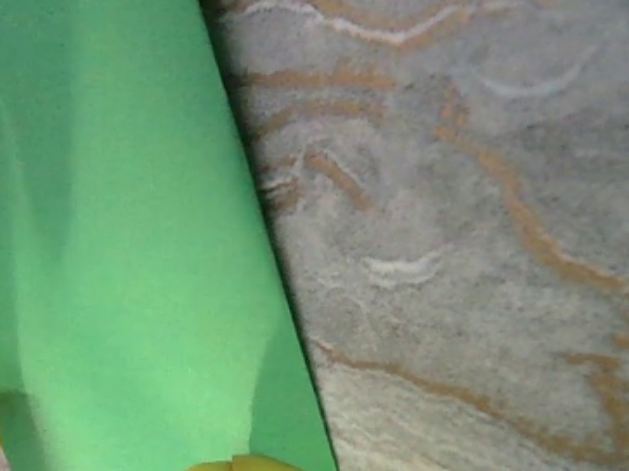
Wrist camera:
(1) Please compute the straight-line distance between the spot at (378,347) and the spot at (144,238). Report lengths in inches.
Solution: 1.3in
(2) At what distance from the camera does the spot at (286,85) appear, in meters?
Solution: 0.068m
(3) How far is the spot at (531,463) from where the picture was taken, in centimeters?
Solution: 6.3cm
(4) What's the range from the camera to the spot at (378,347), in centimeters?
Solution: 7.1cm
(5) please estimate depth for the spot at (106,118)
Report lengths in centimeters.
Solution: 8.2cm
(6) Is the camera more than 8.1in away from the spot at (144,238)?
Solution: Nope
